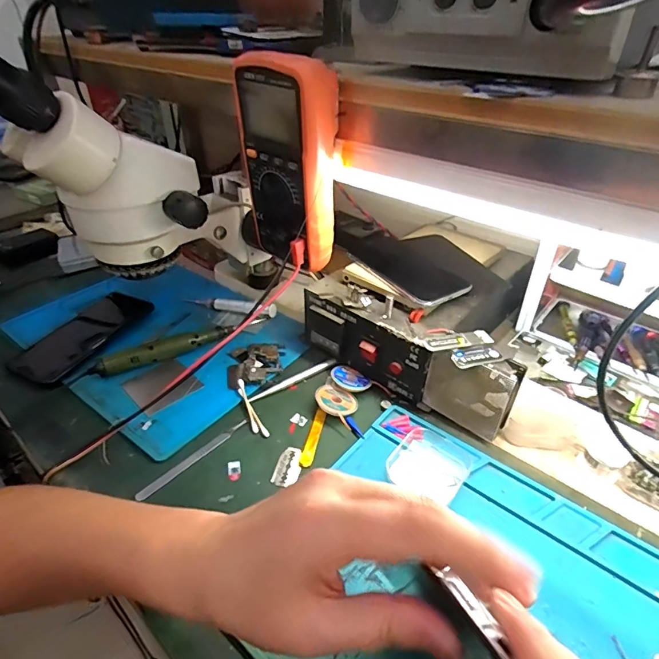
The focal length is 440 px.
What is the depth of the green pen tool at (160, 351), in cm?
52.3
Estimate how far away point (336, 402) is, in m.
0.464
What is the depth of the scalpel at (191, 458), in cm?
42.0
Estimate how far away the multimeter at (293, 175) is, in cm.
40.2
